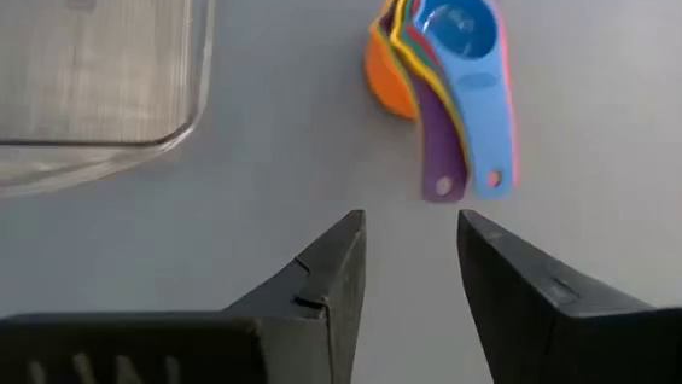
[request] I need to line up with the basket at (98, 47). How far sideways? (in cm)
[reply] In the left-right direction, the basket at (98, 47) is displaced from the claw by 16.9 cm to the left.
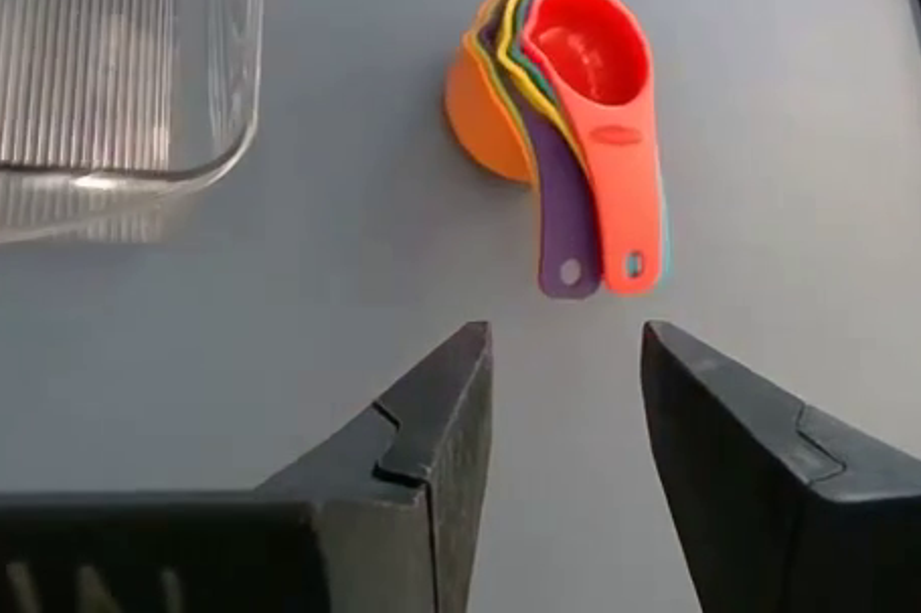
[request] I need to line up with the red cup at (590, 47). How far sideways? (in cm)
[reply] In the left-right direction, the red cup at (590, 47) is displaced from the claw by 1.8 cm to the right.
